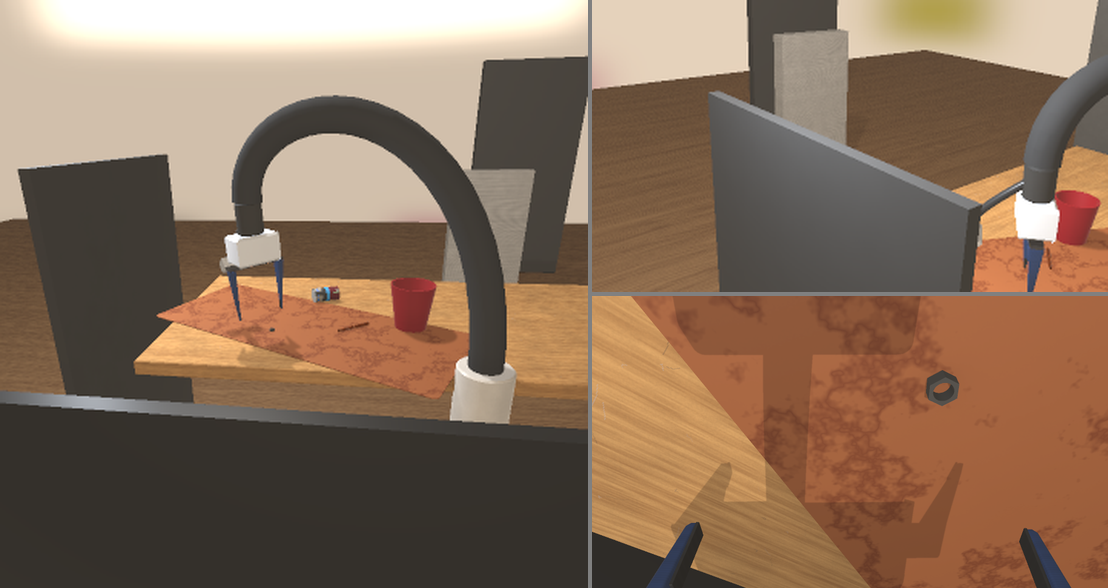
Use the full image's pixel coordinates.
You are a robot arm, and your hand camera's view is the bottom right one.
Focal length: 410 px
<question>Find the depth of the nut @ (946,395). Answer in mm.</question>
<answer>About 139 mm.</answer>
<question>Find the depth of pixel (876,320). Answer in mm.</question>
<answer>About 125 mm.</answer>
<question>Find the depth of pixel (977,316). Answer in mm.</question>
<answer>About 125 mm.</answer>
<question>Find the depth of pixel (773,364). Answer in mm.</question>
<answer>About 132 mm.</answer>
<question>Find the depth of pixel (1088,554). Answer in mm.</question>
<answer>About 203 mm.</answer>
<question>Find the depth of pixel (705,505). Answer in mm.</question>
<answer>About 174 mm.</answer>
